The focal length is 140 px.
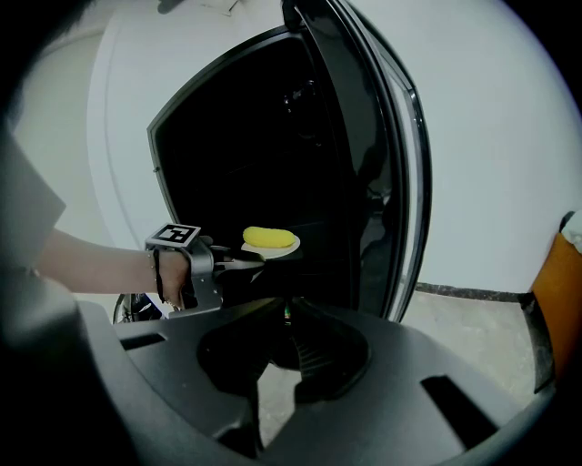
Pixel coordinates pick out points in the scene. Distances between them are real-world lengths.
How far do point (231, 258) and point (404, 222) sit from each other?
0.754 feet

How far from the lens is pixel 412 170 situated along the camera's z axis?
3.33 inches

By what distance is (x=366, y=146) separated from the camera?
0.315 ft

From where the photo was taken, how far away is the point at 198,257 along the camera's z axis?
15.3 centimetres

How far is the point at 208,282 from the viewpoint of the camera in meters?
0.15

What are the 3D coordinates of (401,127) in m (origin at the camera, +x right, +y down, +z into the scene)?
(0.083, -0.078, 0.073)

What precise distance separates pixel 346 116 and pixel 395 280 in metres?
0.17

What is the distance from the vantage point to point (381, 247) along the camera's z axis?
4.99 inches

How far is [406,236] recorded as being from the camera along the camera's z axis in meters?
0.11

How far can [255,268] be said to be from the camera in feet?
0.77

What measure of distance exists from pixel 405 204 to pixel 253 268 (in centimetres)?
22.9

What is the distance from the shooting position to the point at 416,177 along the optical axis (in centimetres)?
8.6

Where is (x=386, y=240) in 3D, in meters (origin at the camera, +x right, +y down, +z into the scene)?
(0.094, 0.010, 0.120)

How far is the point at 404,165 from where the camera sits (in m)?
0.09

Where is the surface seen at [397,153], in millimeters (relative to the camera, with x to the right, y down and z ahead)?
(83, -61, 83)

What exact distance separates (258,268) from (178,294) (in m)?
0.13

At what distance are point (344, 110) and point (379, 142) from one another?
0.137 feet
